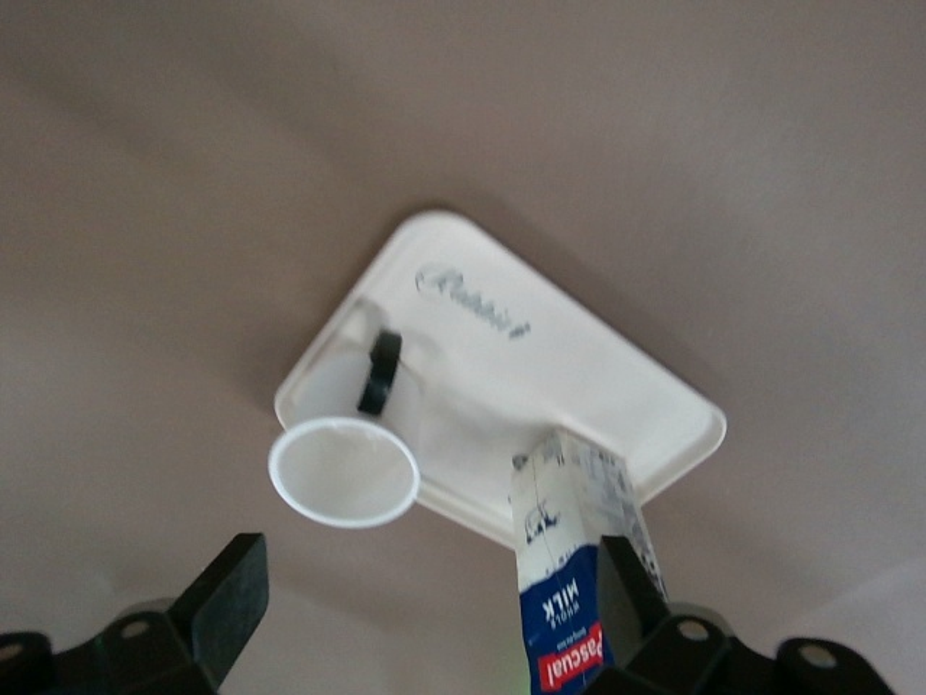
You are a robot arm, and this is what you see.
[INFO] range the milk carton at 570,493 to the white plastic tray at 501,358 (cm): 10.7
